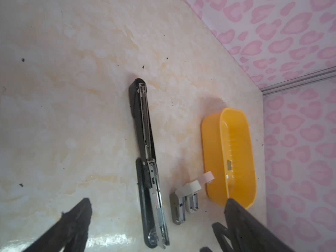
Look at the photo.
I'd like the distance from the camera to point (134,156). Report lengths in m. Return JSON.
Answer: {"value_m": 0.259}
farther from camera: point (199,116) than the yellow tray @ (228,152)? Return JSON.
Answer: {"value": false}
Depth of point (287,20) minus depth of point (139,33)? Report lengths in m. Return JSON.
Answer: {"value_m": 0.190}
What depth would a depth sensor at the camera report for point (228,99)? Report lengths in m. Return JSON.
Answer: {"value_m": 0.533}
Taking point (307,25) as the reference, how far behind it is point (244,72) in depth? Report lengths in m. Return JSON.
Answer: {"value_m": 0.158}
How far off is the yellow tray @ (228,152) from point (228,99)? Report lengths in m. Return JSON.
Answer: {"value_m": 0.183}
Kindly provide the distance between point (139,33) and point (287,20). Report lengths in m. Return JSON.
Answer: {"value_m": 0.506}
